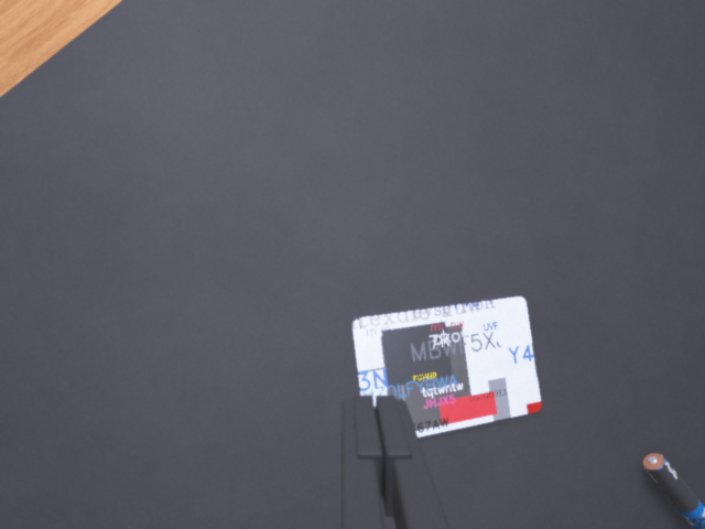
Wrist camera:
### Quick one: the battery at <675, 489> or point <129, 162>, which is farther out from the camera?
the battery at <675, 489>

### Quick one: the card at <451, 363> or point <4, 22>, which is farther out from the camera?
point <4, 22>

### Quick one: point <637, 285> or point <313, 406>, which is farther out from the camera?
point <637, 285>

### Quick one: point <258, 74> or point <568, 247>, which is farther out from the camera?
point <568, 247>

